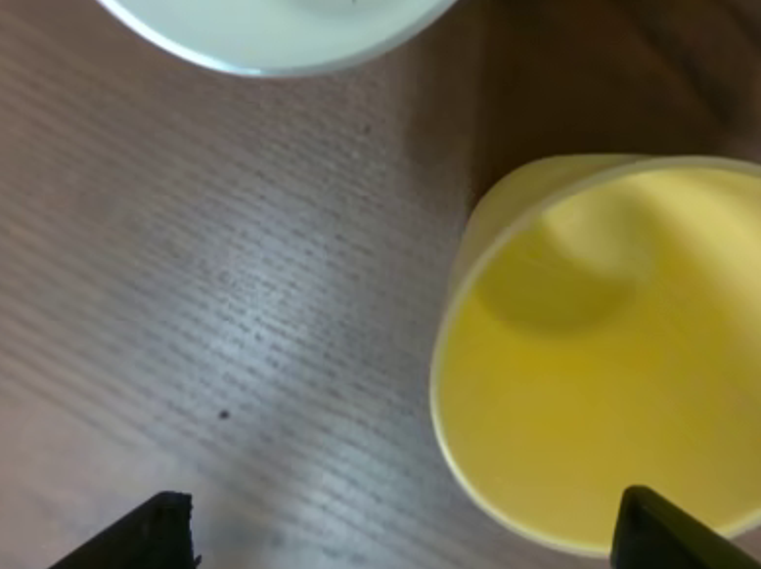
distance left right from fingers to the yellow cup? In centimetres, please. Leave out the unit. Use signs: + is right.
Answer:
+7.1
